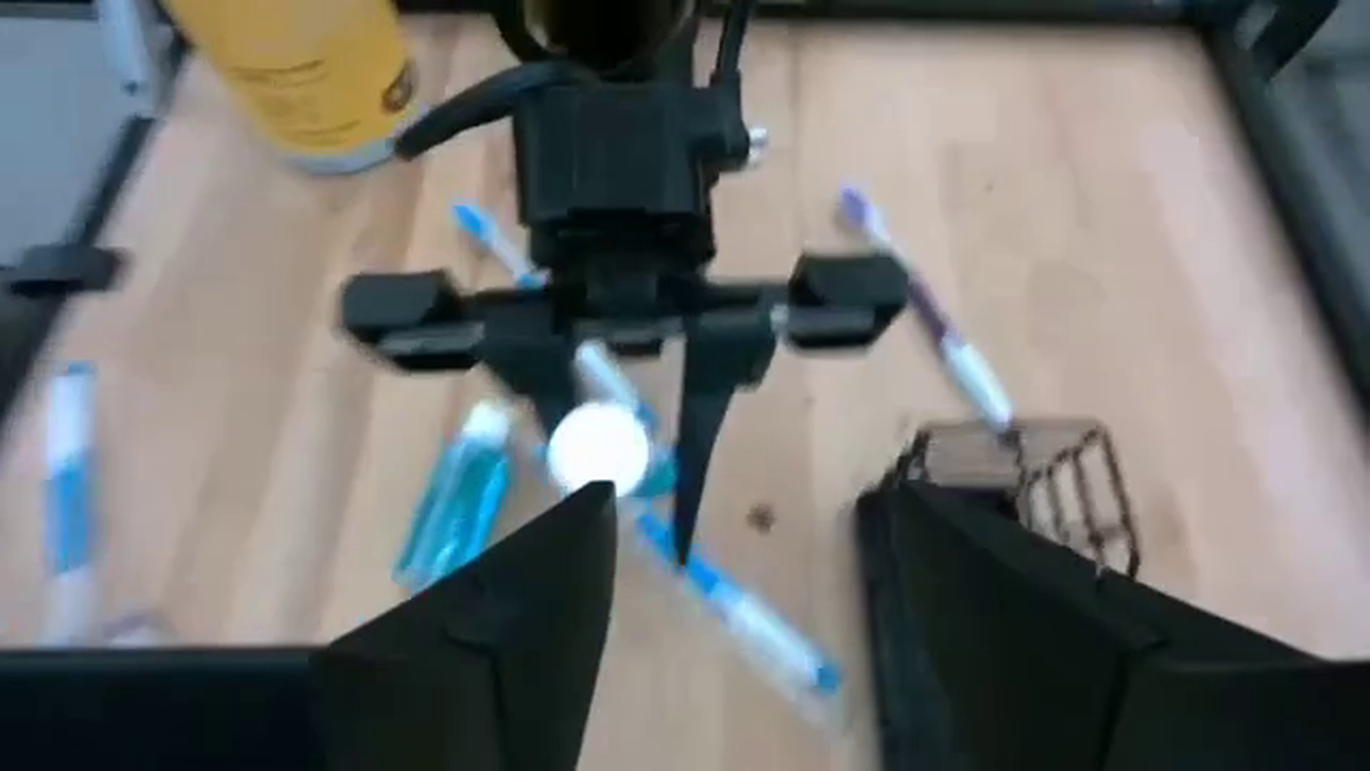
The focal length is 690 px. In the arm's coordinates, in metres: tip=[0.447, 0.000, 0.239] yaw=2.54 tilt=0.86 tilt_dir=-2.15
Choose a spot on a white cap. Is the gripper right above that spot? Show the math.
White cap: pixel (602, 442)
Where the gripper would land: (722, 675)
Gap right in the picture ≈ -0.031 m
Gap up in the picture ≈ 0.027 m
Picture right, in the arm's axes = (cos(yaw), sin(yaw)) = (cos(2.54), sin(2.54)) = (-0.824, 0.566)
Picture up, in the arm's axes = (-sin(yaw), cos(yaw)) = (-0.566, -0.824)
Move = gap right · picture right + gap up · picture up = -0.031 · (-0.824, 0.566) + 0.027 · (-0.566, -0.824) = (0.010, -0.040) m
New position = tip + move = (0.447, 0.000) + (0.010, -0.040) = (0.457, -0.040) m
Distance to move = √(0.010² + (-0.040)²) = 0.041 m
Lined up (within 0.02 m)? 0.041 ≥ 0.02, so no
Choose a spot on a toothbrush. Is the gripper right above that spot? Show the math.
Toothbrush: pixel (863, 217)
Where the gripper would land: (722, 675)
Gap right in the picture ≈ 0.088 m
Gap up in the picture ≈ 0.254 m
Picture right, in the arm's axes = (cos(yaw), sin(yaw)) = (cos(2.54), sin(2.54)) = (-0.824, 0.566)
Picture up, in the arm's axes = (-sin(yaw), cos(yaw)) = (-0.566, -0.824)
Move = gap right · picture right + gap up · picture up = 0.088 · (-0.824, 0.566) + 0.254 · (-0.566, -0.824) = (-0.216, -0.159) m
New position = tip + move = (0.447, 0.000) + (-0.216, -0.159) = (0.231, -0.159) m
Distance to move = √((-0.216)² + (-0.159)²) = 0.268 m
Lined up (within 0.02 m)? 0.268 ≥ 0.02, so no
